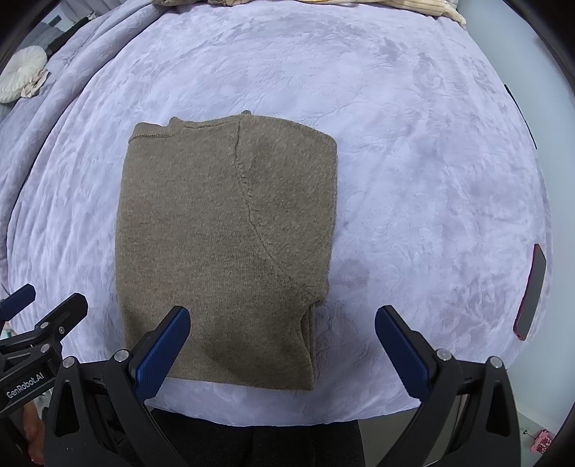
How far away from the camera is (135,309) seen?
0.172 m

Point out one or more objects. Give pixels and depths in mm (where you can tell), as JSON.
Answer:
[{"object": "brown knit sweater", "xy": [226, 244], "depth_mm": 182}, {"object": "dark phone", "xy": [531, 291]}]

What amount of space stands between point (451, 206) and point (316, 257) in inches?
7.11

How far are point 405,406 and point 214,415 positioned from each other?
24.3 centimetres

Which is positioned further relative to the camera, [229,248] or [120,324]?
[120,324]

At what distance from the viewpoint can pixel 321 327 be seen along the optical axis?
0.199m

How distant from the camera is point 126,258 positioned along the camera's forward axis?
176 millimetres

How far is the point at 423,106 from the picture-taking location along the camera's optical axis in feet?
0.706

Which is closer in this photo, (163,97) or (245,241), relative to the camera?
(245,241)

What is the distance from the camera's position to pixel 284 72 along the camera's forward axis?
0.758 ft

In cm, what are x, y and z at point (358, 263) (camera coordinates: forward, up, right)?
(20.3, -1.9, 7.4)

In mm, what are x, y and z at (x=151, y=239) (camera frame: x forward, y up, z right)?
(181, 4, -121)

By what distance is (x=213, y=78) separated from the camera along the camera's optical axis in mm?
235

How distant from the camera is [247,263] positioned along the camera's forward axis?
0.182m

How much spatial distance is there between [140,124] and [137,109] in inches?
3.40

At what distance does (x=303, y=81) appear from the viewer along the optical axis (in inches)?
9.07

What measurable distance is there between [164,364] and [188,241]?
0.126 meters

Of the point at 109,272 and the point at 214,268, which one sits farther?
the point at 109,272
